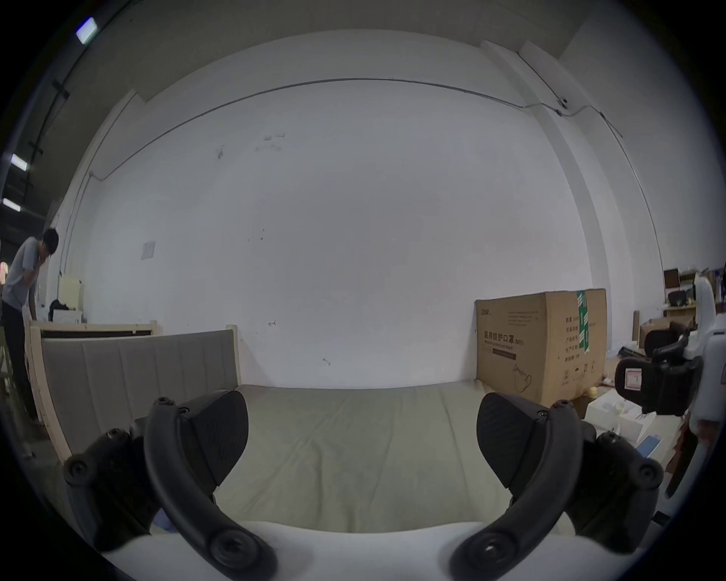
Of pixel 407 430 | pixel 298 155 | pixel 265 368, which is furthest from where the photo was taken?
pixel 298 155

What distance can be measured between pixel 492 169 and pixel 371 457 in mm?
1983

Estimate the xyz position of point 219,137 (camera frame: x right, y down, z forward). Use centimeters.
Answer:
(-136.7, -146.4, 137.8)

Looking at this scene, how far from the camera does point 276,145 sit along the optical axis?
1.359 metres

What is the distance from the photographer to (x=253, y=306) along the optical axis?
123.6 centimetres

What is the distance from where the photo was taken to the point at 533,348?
68.5cm

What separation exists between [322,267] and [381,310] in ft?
1.418

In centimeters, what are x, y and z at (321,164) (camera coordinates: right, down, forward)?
(-30.0, -90.4, 133.9)

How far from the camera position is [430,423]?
69.6 cm

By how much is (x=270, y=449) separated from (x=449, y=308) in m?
1.161

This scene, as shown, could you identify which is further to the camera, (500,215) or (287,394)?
(500,215)

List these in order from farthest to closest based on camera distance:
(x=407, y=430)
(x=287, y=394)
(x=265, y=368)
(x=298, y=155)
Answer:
(x=298, y=155) > (x=265, y=368) > (x=287, y=394) > (x=407, y=430)

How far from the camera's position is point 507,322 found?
2.930 ft

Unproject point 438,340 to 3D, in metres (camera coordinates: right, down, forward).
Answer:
(0.451, 0.298, 1.220)

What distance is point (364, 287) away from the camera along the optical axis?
125.3cm

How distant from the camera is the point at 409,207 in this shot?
51.41 inches

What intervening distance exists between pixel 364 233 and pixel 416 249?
33.6 centimetres

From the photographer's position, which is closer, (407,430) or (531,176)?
(407,430)

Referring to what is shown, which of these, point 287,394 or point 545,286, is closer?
point 287,394

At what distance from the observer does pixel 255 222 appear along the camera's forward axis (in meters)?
1.291

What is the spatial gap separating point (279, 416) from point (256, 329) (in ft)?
2.021

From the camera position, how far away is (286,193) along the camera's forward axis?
51.71 inches

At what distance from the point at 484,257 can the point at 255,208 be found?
5.242ft
